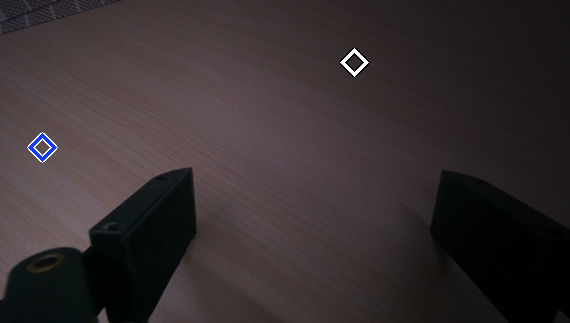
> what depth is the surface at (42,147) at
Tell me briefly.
Along the camera's viewing axis, the surface at (42,147) is 12 cm out.
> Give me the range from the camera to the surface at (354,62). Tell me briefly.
The camera sees the surface at (354,62) at a depth of 14 cm.
